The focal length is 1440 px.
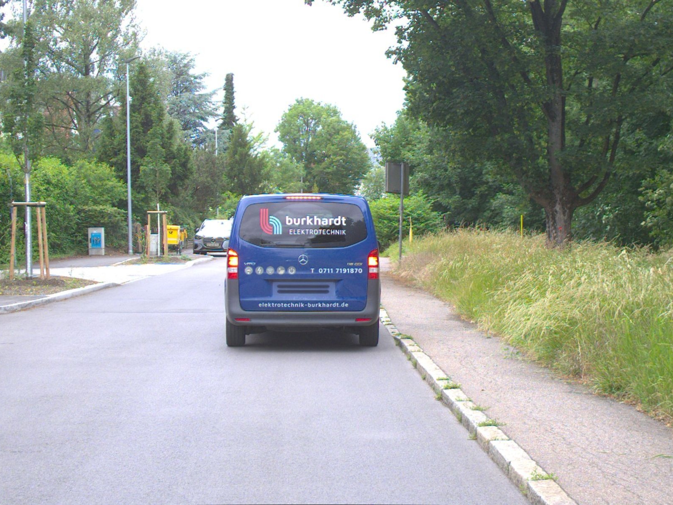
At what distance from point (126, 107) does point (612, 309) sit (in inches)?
2483

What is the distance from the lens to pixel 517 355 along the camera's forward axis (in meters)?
15.7

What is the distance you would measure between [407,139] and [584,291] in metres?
65.6

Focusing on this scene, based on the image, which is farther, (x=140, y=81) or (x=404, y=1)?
(x=140, y=81)

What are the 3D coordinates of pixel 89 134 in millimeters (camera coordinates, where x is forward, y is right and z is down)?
(70918, -12198, -5801)

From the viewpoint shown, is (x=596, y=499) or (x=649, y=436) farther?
(x=649, y=436)

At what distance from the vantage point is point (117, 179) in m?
60.5

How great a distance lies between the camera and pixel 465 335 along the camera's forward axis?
1920cm

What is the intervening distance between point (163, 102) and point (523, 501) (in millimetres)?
57272

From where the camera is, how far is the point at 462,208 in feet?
239

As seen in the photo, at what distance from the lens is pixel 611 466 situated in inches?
340

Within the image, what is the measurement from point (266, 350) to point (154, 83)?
48117 mm

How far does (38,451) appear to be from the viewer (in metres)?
9.64

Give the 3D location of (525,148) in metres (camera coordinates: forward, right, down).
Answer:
(37.51, 4.91, -2.69)

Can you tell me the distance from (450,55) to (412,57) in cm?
506

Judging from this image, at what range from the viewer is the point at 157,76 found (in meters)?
63.8

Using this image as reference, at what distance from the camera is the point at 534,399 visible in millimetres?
11779

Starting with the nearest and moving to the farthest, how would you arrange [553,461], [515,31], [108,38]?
[553,461], [515,31], [108,38]

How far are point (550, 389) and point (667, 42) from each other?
23909 millimetres

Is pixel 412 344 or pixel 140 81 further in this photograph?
pixel 140 81

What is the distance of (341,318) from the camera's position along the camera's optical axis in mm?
16339

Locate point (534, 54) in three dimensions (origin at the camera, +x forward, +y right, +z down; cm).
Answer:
(3692, 507, -502)

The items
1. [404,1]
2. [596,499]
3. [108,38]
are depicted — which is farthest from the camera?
[108,38]
